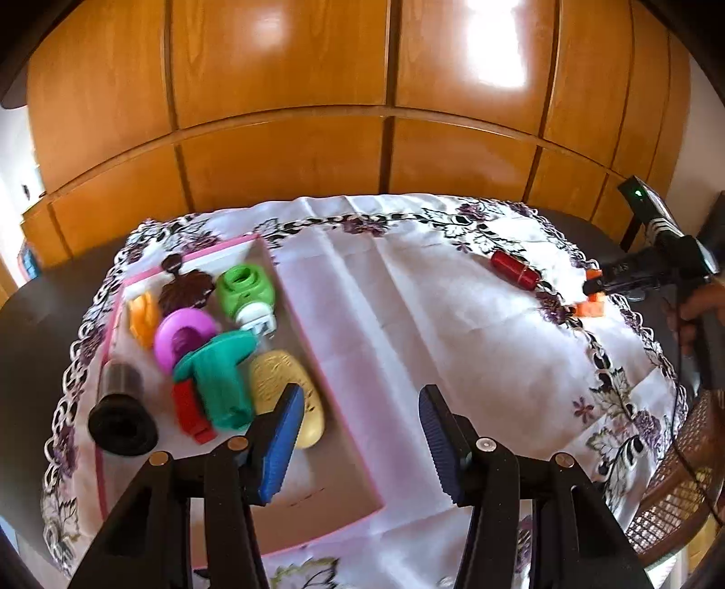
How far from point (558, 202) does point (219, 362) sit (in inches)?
34.13

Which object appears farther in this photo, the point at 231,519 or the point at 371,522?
the point at 371,522

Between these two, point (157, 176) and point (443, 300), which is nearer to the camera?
point (443, 300)

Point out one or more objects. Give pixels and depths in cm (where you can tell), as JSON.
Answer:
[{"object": "shallow pink-edged box", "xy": [321, 489], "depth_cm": 15.0}, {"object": "magenta ring", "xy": [181, 337]}, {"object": "desk", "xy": [41, 326]}, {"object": "white cloth", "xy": [407, 326], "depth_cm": 25.5}, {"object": "black cylinder", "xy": [121, 408]}, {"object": "red cylinder", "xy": [516, 270], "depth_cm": 31.0}]

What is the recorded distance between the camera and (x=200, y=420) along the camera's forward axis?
0.473 feet

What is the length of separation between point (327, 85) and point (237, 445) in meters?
0.501

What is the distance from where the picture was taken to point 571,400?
0.200 m

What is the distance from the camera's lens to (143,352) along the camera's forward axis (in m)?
0.209

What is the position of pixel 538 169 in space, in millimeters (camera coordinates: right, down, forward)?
(448, -369, 522)

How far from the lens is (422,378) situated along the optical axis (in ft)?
0.710

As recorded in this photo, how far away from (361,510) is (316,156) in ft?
1.670

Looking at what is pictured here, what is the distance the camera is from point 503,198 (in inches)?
22.63

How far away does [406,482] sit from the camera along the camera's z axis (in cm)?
15.7

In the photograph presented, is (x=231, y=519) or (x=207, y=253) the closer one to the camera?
(x=231, y=519)

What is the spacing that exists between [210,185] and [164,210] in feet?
0.364

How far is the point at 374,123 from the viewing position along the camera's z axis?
41.2 cm

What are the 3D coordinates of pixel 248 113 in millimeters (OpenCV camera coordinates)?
(-187, -339, 346)

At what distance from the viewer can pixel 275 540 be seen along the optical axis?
123 mm
